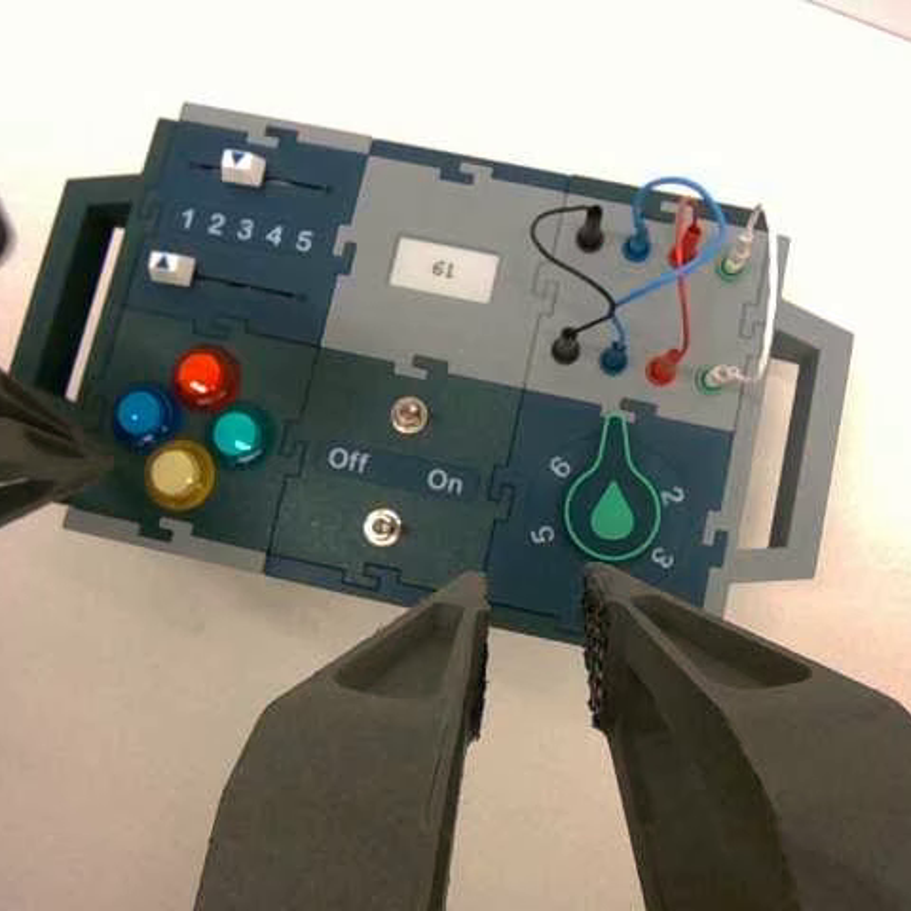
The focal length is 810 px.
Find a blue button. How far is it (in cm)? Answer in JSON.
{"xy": [143, 412], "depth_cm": 37.2}
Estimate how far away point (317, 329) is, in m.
0.383
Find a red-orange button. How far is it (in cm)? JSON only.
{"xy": [205, 369], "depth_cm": 37.4}
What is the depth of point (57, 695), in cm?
44.8
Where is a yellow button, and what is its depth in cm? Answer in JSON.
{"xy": [177, 464], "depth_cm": 36.9}
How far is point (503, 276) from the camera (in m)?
0.384
